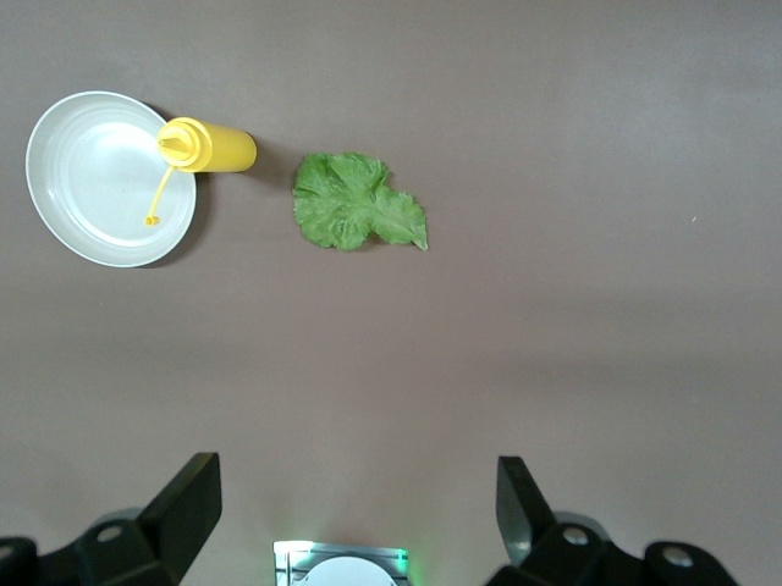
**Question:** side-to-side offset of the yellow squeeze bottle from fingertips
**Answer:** Left by 5.9 in

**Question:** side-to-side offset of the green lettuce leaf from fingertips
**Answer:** Left by 1.0 in

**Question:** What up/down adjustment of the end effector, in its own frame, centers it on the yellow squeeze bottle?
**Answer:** Up by 6.4 in

